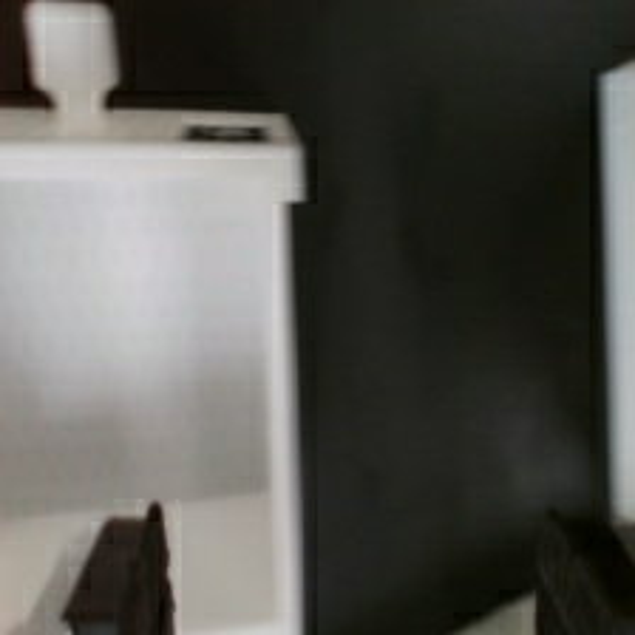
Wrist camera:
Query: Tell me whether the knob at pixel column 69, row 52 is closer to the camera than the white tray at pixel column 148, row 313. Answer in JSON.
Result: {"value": true}
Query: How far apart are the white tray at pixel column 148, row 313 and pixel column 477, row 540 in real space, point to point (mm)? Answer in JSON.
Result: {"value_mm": 141}
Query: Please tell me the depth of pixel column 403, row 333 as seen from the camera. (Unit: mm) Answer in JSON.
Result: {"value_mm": 169}
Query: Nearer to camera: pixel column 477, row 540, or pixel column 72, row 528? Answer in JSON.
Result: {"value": "pixel column 72, row 528"}
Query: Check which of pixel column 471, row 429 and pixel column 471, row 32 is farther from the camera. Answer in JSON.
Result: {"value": "pixel column 471, row 429"}
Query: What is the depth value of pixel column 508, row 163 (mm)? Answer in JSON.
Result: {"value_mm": 163}
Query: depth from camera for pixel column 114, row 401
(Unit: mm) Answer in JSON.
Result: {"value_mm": 156}
